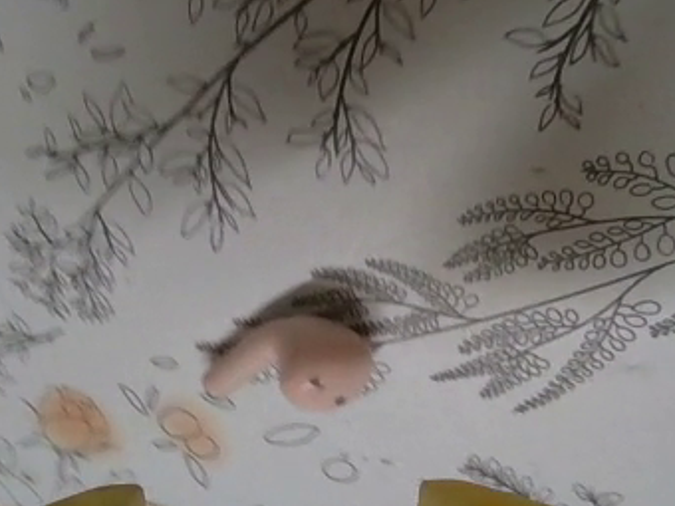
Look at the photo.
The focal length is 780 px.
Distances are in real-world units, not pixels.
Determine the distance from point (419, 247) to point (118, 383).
roughly 69 millimetres
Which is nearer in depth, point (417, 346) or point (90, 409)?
point (417, 346)
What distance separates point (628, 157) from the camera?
roughly 103 millimetres
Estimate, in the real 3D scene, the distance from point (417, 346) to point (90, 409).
roughly 72 millimetres
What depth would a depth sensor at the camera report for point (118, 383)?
roughly 150 millimetres
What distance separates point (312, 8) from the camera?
roughly 104 millimetres
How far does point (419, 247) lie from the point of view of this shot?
roughly 118 millimetres
